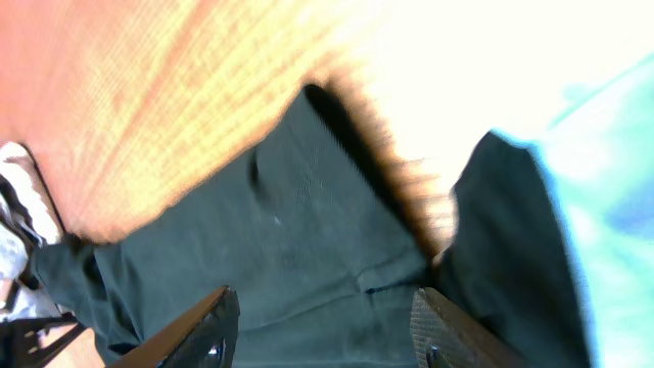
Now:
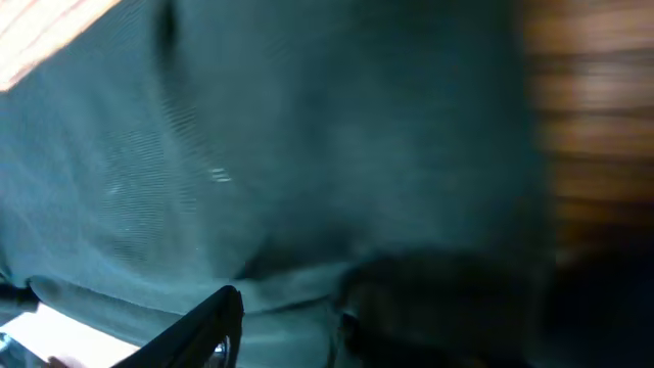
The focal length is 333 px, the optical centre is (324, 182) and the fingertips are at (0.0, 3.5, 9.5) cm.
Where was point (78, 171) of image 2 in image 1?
[203, 244]
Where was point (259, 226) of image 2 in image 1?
[293, 244]
